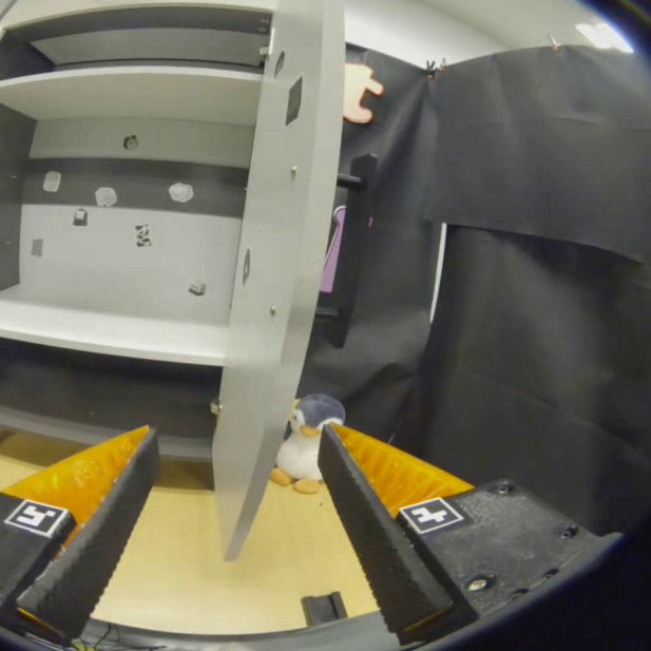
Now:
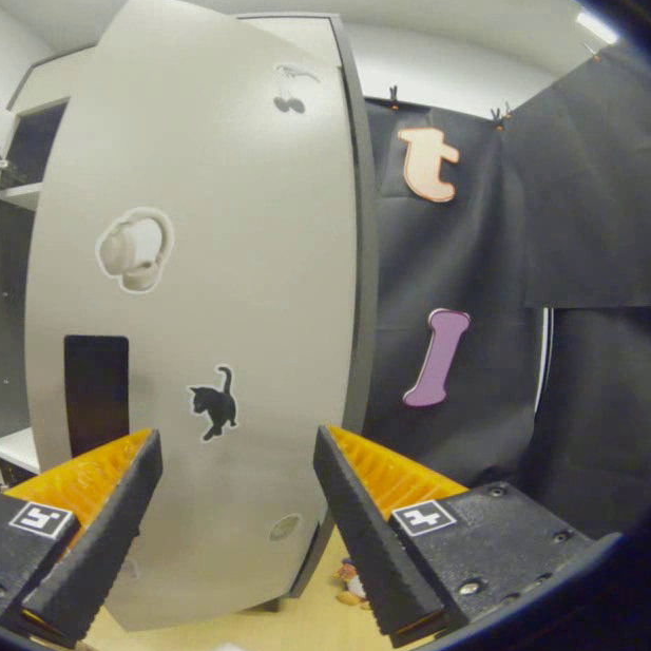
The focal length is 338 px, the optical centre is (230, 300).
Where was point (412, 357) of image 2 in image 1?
hidden
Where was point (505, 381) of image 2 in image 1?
[403, 283]
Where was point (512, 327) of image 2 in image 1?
[411, 236]
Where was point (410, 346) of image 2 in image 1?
hidden
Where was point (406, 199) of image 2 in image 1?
hidden
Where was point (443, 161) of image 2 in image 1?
[367, 92]
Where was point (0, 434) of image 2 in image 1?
out of view
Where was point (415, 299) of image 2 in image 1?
hidden
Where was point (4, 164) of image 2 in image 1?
out of view
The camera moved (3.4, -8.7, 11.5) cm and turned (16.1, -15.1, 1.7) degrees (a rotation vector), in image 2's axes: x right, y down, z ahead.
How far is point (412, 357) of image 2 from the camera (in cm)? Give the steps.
In image 1: hidden, so can't triangulate
Depth by eye ≈ 77.4 cm
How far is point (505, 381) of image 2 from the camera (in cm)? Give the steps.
In image 1: (403, 283)
Lens distortion: too large to triangulate
Depth by eye ≈ 69.8 cm
